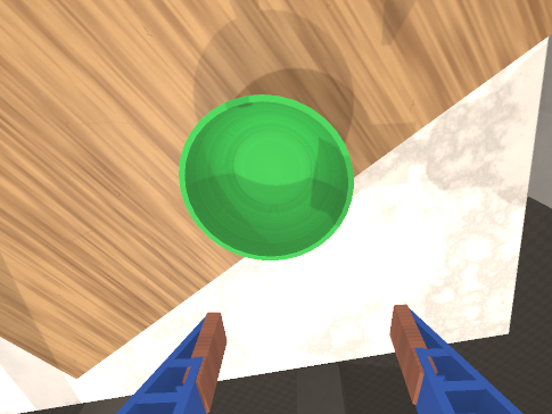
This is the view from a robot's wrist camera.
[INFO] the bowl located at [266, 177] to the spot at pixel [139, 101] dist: 0.085 meters.
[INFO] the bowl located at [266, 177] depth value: 0.192 meters.
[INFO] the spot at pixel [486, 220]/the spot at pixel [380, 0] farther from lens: The spot at pixel [486, 220].
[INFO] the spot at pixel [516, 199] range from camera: 0.190 meters.
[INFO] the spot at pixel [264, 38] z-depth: 0.165 meters.
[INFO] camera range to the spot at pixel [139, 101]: 0.183 meters.
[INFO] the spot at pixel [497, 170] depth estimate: 0.183 meters.
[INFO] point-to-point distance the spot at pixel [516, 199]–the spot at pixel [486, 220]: 0.023 meters.
